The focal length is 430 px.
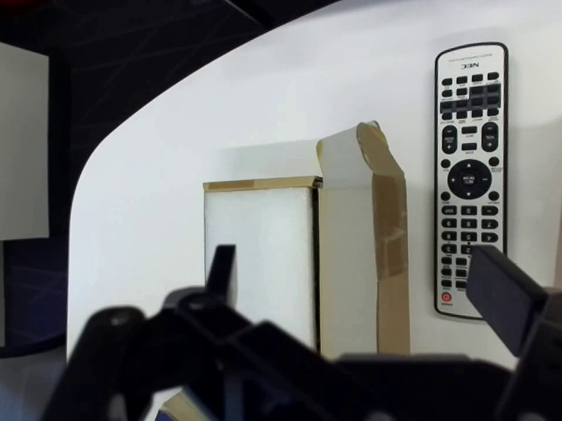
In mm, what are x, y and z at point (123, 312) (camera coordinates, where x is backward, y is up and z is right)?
(-106, -26, -39)

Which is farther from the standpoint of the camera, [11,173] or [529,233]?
[11,173]

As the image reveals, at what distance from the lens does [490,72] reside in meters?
0.311

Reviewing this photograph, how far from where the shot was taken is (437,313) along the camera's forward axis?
13.98 inches

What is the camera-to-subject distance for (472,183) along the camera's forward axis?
1.057ft

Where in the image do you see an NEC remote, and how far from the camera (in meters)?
[470,181], 0.322 meters

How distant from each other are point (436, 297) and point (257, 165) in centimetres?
20.7

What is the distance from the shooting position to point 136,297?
52.3cm

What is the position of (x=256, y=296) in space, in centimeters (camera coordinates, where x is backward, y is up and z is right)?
(-38.7, -7.7, -2.2)

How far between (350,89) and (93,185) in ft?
1.178

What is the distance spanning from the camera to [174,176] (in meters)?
0.488

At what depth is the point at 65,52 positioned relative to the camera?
1759 mm

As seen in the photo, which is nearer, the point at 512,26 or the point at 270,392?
the point at 270,392

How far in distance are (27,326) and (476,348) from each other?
216.1 cm

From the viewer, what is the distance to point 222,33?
4.547ft

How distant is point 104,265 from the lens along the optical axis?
1.805ft

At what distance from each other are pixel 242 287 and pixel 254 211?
0.072m

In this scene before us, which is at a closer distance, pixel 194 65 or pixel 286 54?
pixel 286 54
